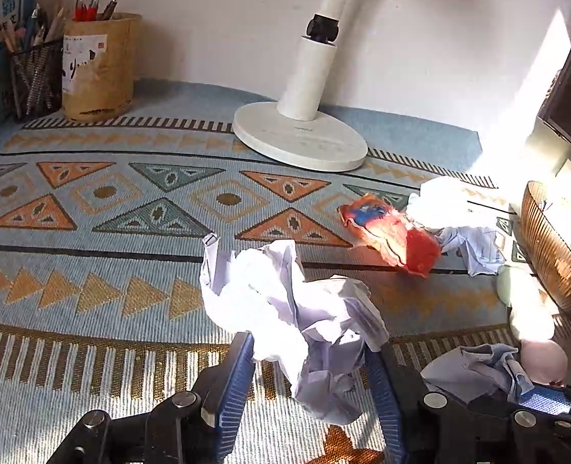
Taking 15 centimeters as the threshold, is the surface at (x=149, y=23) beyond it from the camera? Yes.
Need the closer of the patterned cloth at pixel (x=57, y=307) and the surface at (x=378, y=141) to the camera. The patterned cloth at pixel (x=57, y=307) is the nearer one.
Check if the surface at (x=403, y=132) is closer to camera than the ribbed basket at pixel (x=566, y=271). No.
